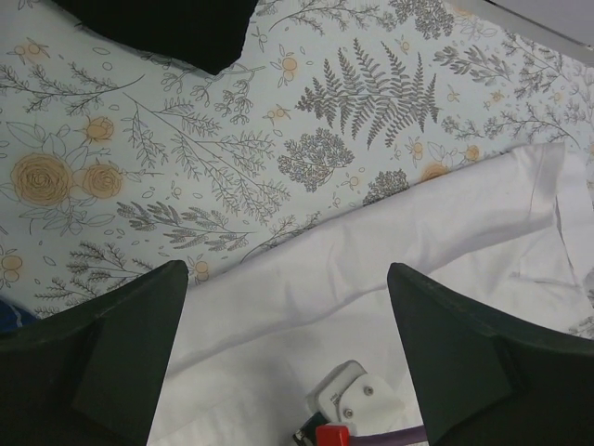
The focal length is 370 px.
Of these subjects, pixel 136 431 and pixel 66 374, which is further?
pixel 136 431

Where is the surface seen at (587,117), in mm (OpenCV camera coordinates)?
(373, -136, 450)

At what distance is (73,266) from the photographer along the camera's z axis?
28.1 cm

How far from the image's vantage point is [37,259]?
27.2cm

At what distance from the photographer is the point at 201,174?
0.305 m

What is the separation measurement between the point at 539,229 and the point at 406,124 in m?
0.232

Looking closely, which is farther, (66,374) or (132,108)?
(132,108)

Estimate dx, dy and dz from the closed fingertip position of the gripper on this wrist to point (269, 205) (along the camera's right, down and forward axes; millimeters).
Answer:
(-17, -36, 178)

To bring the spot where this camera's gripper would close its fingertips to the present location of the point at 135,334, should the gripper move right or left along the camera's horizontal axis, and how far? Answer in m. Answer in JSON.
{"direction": "left", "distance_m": 0.042}

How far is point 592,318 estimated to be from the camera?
0.495m

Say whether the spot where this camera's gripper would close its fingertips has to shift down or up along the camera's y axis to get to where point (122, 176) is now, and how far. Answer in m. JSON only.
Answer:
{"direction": "up", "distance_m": 0.058}

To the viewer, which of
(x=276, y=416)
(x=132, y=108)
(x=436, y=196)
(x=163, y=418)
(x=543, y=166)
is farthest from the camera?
(x=543, y=166)

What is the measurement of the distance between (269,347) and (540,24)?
0.462 metres

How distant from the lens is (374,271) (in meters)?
0.372

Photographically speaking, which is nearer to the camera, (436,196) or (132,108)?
(132,108)

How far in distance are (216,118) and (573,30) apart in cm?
43.0

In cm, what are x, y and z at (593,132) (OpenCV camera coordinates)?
(38.5, -11.9, 45.6)

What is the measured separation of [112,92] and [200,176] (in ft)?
0.298

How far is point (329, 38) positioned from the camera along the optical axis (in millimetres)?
329

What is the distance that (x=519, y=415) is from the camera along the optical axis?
0.067 meters

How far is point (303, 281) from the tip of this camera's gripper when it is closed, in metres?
0.200

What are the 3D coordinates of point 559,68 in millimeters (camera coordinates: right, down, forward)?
(319, -187, 425)

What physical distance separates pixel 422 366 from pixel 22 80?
0.312 meters

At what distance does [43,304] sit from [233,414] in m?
0.190

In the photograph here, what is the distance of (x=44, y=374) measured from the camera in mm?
64

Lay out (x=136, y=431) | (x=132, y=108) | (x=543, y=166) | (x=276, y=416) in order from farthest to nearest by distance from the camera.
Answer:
(x=543, y=166), (x=276, y=416), (x=132, y=108), (x=136, y=431)

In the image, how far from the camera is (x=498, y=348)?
0.234 feet
